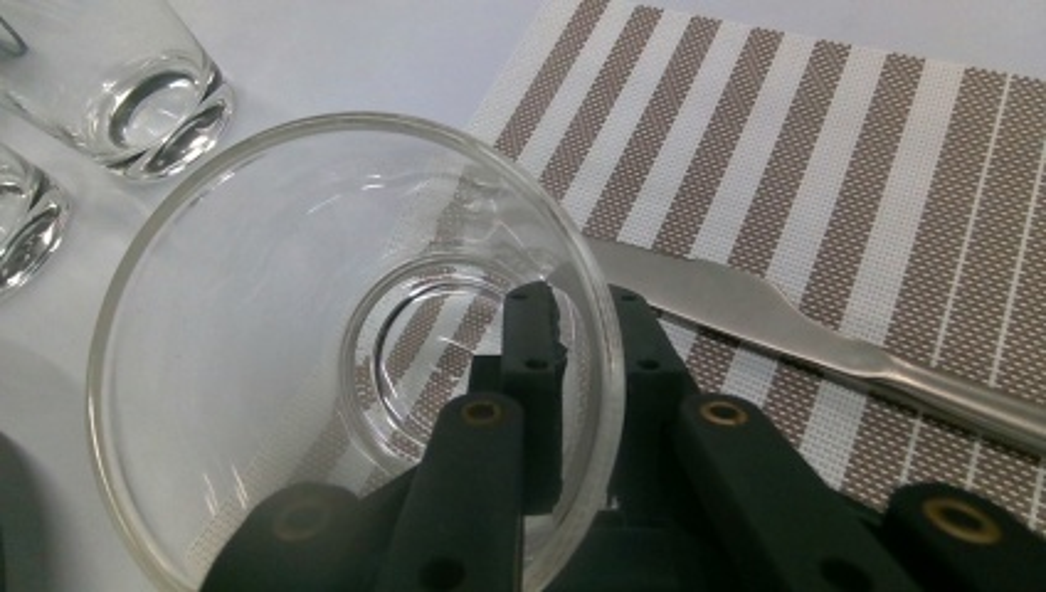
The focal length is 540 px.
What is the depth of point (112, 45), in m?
0.205
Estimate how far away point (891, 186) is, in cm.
16.0
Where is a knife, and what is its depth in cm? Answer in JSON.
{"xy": [699, 289], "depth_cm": 15.8}
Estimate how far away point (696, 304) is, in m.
0.156
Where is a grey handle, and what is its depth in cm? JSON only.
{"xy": [985, 410], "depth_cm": 13.0}
